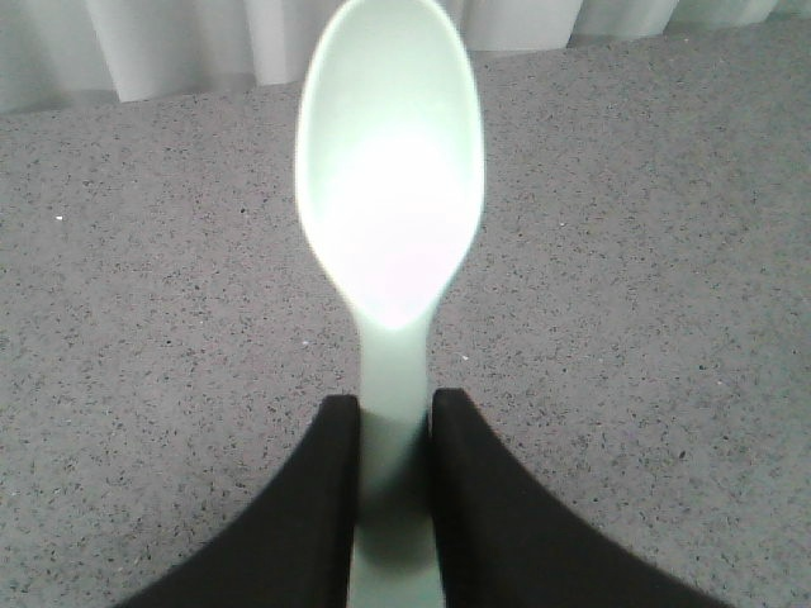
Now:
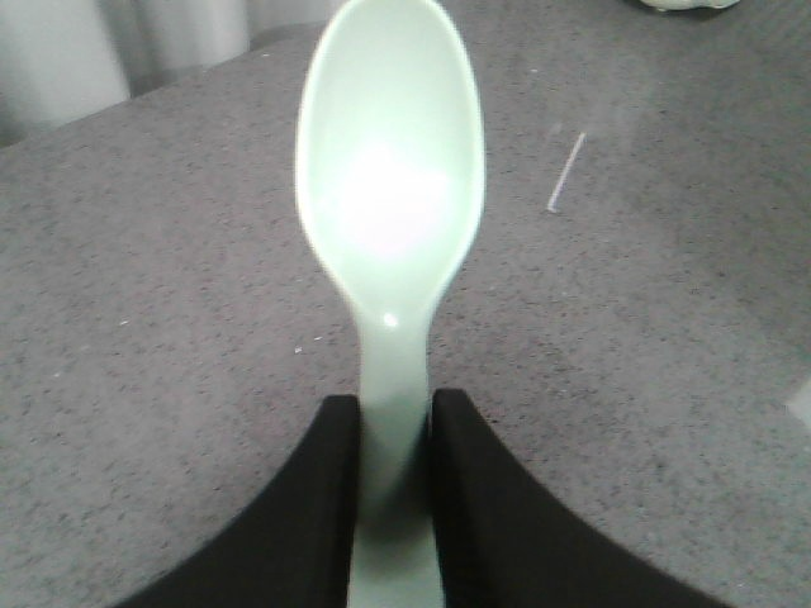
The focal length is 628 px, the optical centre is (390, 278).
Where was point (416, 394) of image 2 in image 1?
moved
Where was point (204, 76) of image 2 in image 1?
[626, 46]
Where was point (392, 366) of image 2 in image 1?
moved
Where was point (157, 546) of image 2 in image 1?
[584, 415]
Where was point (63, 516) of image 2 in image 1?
[508, 365]
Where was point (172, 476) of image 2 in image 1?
[596, 365]
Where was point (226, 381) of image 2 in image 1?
[642, 305]
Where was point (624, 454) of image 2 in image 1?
out of view
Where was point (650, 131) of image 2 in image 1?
out of view
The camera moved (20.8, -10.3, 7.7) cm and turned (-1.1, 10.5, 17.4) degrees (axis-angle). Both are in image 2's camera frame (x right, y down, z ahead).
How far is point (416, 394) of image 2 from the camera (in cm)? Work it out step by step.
Same point in image 1: it moved, so can't triangulate
Estimated depth ≈ 11.2 cm
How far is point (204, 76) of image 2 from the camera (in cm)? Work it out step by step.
Same point in image 1: (626, 46)
Lens distortion: small
Corrected for the turn = (626, 46) rotated by (1.1, -10.5, -17.4) degrees = (427, 1)
Shift in x = 427 − 204 = 223 px
Pixels from centre = 427 − 390 = 37 px
Depth = (focal length × move right − pixels from centre × move ahead) / shift = (628 × 20.8 − 37 × 7.7) / 223 = (13062.4 − 284.9) / 223 = 12777.5 / 223 = 57.3 cm
